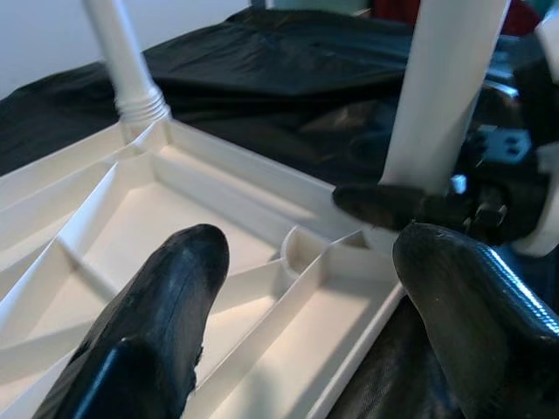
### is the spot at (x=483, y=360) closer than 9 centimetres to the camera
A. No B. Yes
B

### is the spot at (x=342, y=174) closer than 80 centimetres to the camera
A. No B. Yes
B

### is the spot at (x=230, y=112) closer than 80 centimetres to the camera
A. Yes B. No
A

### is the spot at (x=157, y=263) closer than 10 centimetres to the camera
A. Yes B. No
A

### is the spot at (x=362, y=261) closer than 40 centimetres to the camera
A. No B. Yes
B

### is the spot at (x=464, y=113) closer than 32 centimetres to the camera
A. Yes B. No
A

